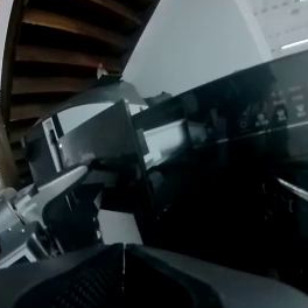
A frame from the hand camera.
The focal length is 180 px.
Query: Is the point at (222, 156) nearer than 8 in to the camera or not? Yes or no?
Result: no
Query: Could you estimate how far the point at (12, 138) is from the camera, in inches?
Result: about 54.4 in
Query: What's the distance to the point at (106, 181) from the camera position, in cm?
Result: about 22.5 cm
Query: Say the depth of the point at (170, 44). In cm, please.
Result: about 168.9 cm
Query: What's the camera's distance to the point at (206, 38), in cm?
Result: about 154.9 cm
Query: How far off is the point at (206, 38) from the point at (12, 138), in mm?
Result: about 2145 mm
